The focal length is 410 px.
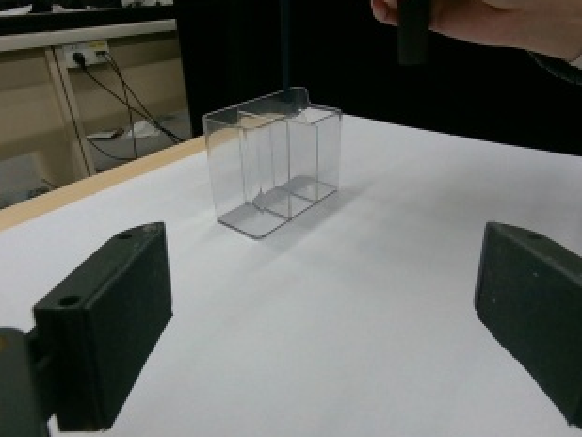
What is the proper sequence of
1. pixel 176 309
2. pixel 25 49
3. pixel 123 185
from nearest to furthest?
pixel 176 309
pixel 123 185
pixel 25 49

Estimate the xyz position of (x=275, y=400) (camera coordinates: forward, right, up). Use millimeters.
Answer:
(228, -8, -101)

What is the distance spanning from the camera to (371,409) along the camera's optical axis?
22.2 centimetres

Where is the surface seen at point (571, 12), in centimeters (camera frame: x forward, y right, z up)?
(27.7, 19.2, 14.2)

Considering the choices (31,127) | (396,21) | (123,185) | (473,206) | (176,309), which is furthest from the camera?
(31,127)

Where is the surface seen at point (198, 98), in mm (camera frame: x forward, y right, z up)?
(1527, -345, 448)

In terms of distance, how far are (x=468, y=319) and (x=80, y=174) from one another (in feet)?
5.778

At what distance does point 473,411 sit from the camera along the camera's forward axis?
21.9cm

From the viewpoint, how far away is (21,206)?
0.471 metres

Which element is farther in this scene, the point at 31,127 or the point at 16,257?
the point at 31,127

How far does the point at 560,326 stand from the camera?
0.075 m

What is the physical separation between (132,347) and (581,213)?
0.448 meters

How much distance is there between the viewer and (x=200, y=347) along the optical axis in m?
0.261

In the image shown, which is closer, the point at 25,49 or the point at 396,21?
the point at 396,21

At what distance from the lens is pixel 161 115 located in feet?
6.043

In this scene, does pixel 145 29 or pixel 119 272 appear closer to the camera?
pixel 119 272

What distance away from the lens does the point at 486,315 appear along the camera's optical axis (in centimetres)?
9.9

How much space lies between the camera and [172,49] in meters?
1.759

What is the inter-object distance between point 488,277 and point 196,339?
8.33 inches

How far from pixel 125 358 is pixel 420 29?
32.9 cm

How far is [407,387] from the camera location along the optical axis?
0.234 m

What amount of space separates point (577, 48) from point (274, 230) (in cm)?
27.3

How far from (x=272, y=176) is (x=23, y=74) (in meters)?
1.490
